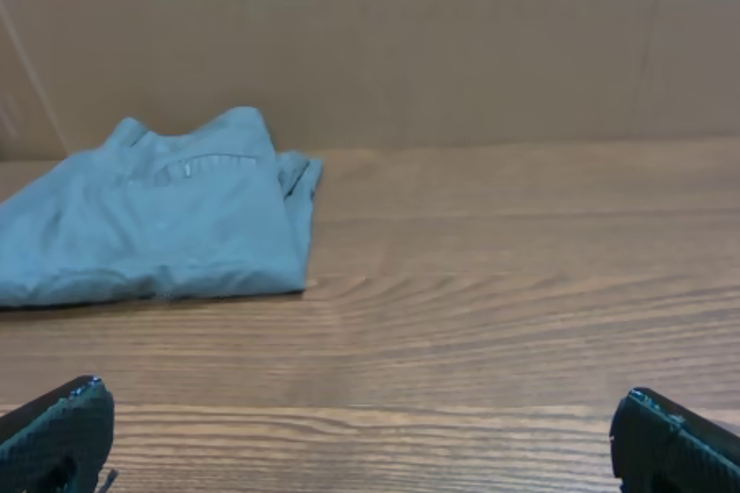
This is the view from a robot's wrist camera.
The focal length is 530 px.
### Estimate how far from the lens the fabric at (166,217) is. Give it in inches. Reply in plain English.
17.3 inches from the camera.

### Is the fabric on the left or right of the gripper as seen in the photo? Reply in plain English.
Going by the photo, left.

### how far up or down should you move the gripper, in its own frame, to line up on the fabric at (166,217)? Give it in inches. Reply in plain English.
It's 4.7 inches down in the gripper's frame.

